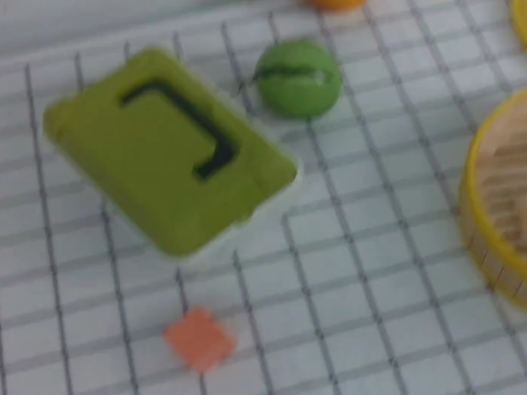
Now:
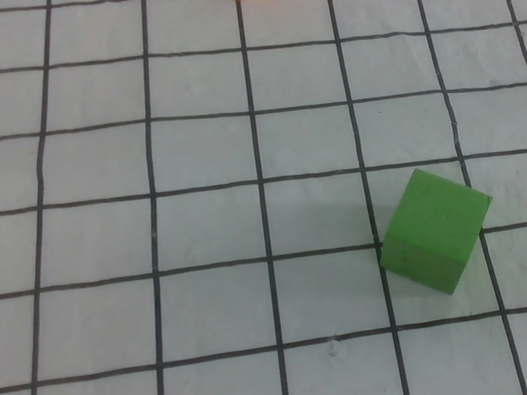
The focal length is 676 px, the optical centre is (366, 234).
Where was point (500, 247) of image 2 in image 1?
out of view
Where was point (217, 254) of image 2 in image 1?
out of view
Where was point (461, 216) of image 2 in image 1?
out of view
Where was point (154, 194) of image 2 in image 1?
out of view
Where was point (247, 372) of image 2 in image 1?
out of view
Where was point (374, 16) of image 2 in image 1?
[295, 372]
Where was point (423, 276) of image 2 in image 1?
out of view
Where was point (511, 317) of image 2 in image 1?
out of view
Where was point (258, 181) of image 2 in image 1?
out of view
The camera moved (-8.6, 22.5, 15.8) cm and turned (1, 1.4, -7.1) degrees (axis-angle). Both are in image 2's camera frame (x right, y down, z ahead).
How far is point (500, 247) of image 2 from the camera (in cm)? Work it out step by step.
Match in image 1: out of view, so can't triangulate
Depth ≈ 30.8 cm
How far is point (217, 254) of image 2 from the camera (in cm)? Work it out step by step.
Match in image 1: out of view, so can't triangulate
Depth ≈ 29.6 cm
